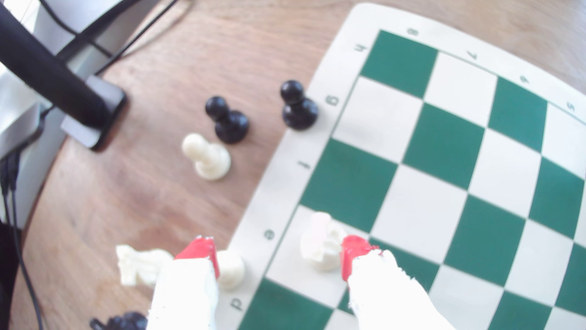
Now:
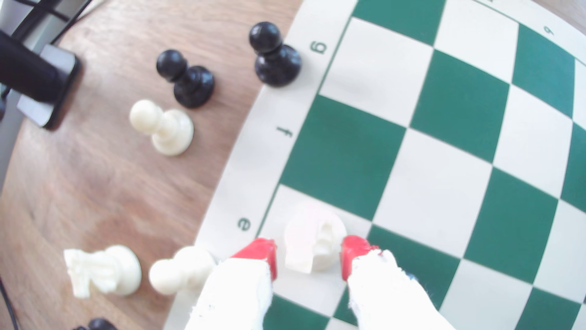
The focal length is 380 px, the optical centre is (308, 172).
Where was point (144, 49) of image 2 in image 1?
[187, 92]
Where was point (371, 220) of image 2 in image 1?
[369, 233]
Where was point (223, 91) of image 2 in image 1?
[256, 132]
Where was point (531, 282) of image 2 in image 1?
[503, 286]
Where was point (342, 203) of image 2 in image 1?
[347, 220]
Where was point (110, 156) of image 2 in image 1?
[156, 177]
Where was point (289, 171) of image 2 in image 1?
[306, 195]
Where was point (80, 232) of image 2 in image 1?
[123, 238]
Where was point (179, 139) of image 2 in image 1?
[219, 167]
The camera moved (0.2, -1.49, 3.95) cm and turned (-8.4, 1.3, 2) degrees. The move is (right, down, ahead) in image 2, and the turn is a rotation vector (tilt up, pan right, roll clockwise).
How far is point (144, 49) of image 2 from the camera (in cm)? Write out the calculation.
Match in image 1: (187, 92)
Lens distortion: too large to triangulate
Estimated depth ≈ 15.8 cm
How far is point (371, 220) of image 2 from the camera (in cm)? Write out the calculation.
Match in image 1: (369, 233)
Lens distortion: small
Corrected for the turn = (369, 233) rotated by (8.4, -1.3, -2) degrees = (361, 175)
Disparity in y = 175 − 220 = -45 px
Pixels from centre = 175 − 172 = 3 px
Depth = (focal length × move down − pixels from centre × move ahead) ÷ disparity = (380 × (-1.49) − 3 × 3.95) ÷ (-45) = (-566.2 − 11.85) ÷ (-45) = -578.05 ÷ (-45) = 12.8 cm
